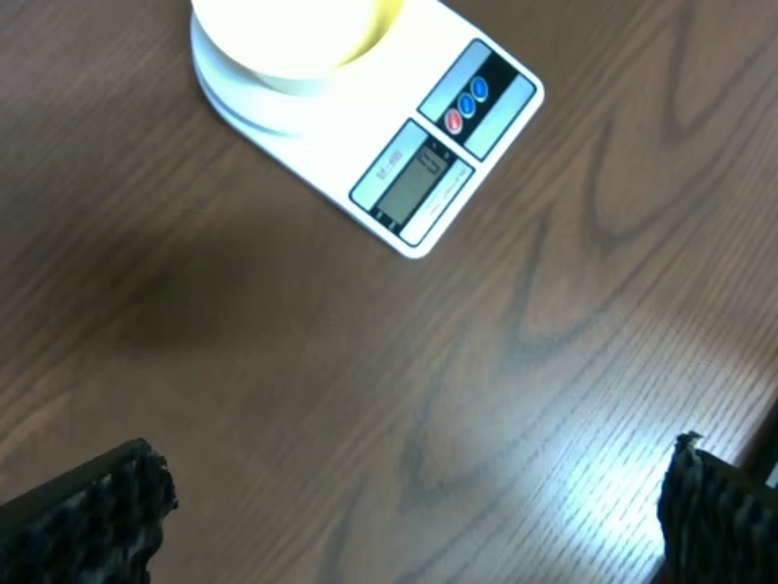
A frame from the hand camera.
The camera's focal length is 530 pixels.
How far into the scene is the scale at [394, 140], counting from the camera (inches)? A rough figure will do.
Close to 13 inches.

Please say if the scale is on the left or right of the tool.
Left.

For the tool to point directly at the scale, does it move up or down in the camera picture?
Up, toward the scale.

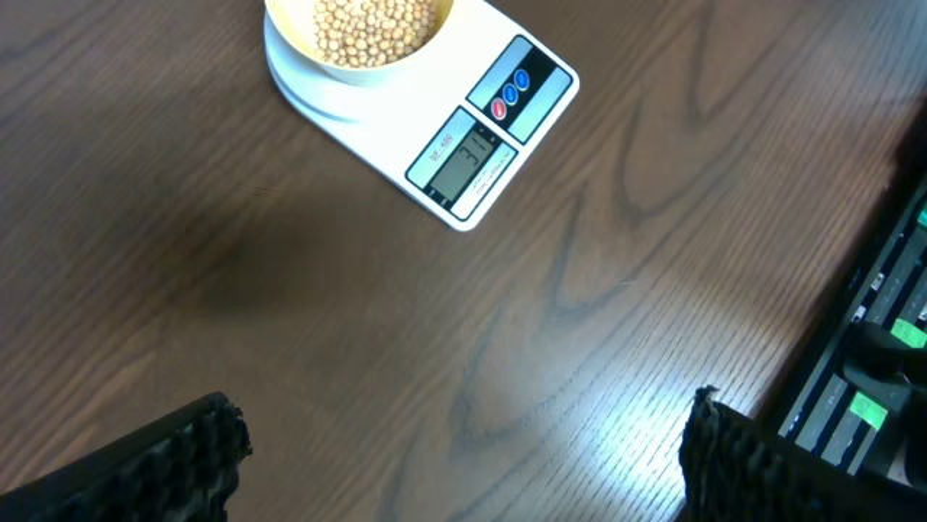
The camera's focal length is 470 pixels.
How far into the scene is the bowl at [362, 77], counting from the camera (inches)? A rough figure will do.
Close to 12 inches.

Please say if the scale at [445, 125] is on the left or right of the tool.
Left.

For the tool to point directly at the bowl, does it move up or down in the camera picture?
Up, toward the bowl.

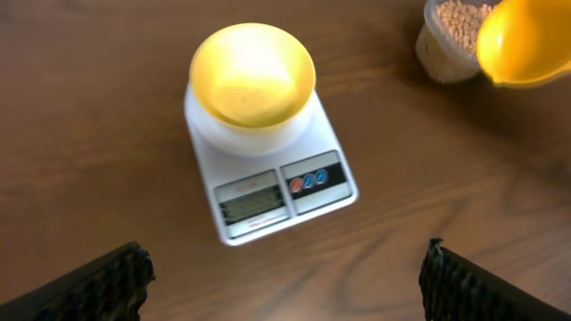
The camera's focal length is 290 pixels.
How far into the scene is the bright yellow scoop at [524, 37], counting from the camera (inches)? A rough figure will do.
Close to 8 inches.

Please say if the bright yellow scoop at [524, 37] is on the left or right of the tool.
Right.

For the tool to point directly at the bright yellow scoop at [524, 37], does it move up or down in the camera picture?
Up, toward the bright yellow scoop at [524, 37].

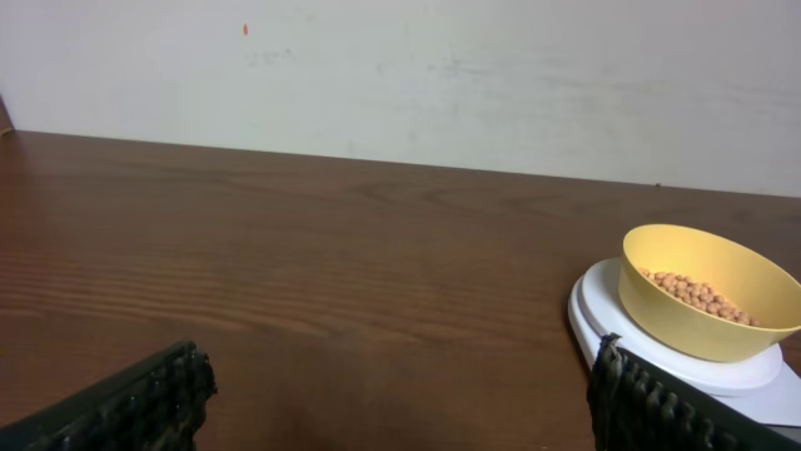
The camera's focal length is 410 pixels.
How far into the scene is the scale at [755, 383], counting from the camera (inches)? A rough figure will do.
Close to 11 inches.

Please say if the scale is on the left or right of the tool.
Right.

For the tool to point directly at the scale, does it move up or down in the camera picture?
Down, toward the scale.

